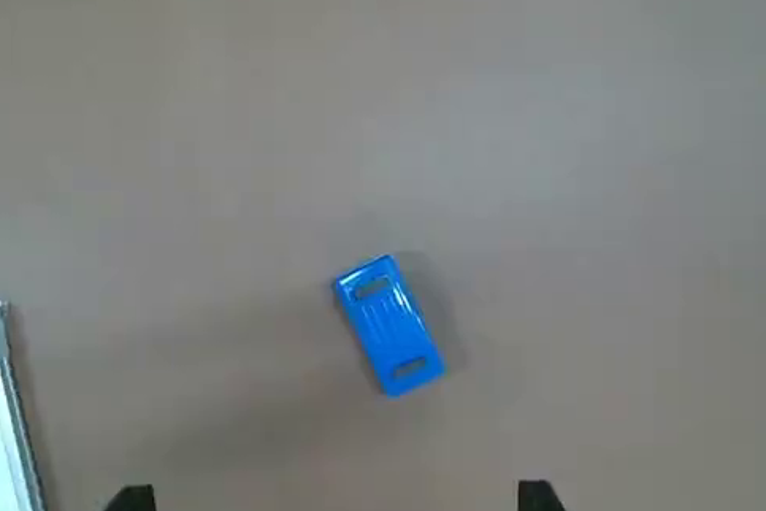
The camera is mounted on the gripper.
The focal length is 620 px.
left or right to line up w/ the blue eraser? right
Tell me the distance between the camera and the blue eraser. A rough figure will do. ~49 cm
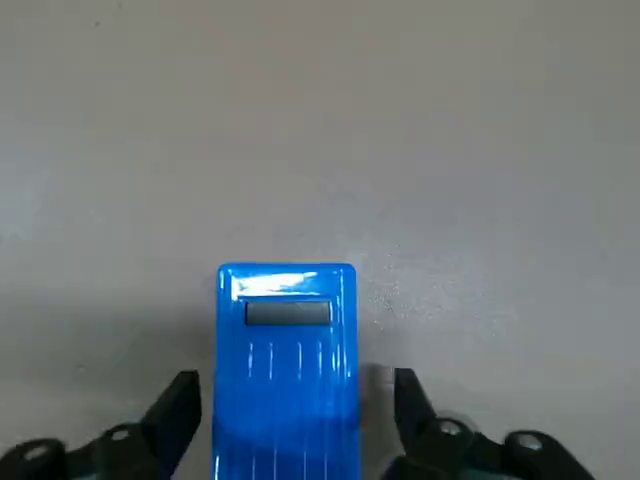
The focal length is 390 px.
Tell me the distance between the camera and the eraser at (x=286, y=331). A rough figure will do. ~13 cm
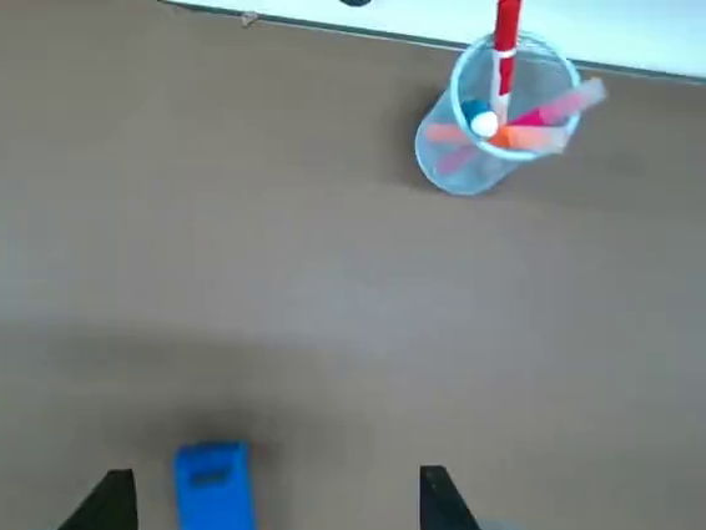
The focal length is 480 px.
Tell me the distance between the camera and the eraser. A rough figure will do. ~35 cm
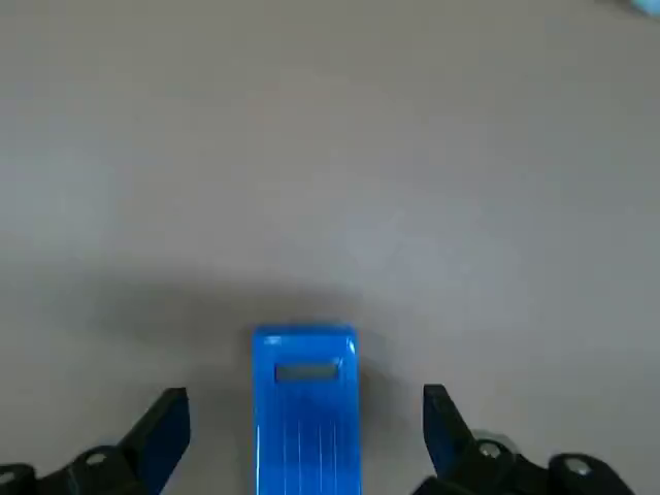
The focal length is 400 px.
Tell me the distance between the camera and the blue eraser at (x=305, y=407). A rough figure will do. ~19 cm
